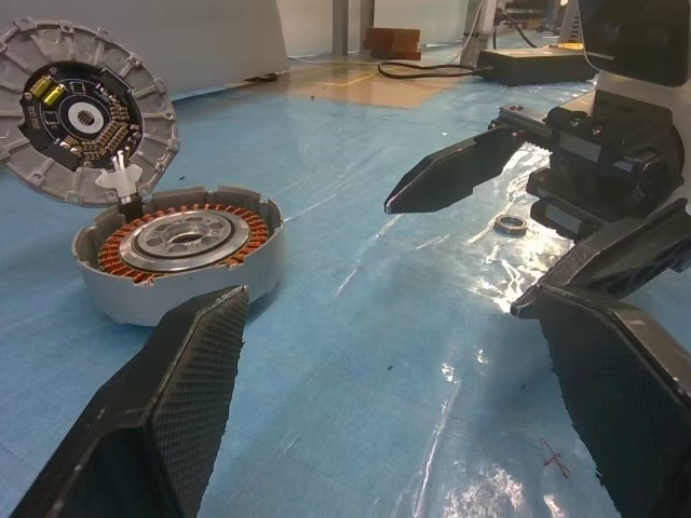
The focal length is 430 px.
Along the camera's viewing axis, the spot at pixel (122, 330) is 198 millimeters out.
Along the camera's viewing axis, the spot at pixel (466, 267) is 245 millimeters out.
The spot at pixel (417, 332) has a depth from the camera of 196 millimeters.
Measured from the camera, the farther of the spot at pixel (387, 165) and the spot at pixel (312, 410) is the spot at pixel (387, 165).
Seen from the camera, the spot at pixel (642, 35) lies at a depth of 143 millimeters.
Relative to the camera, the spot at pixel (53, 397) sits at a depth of 164 millimeters.
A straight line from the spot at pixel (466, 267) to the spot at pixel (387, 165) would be 169 millimeters long.
